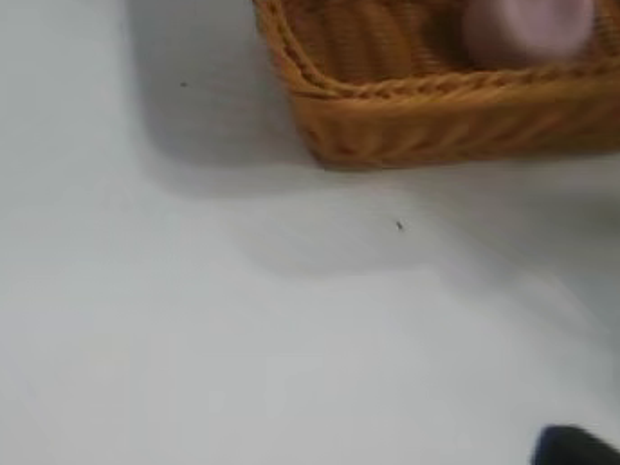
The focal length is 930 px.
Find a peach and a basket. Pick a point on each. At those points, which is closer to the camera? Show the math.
Peach: pixel (528, 11), depth ~ 44.1 cm
Basket: pixel (390, 96), depth ~ 36.9 cm
Depths: 36.9 < 44.1
Closer: basket
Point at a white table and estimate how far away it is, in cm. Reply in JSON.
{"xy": [27, 287], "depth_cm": 39.7}
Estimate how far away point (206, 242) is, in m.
0.41
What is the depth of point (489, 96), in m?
0.37
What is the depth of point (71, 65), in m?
0.48
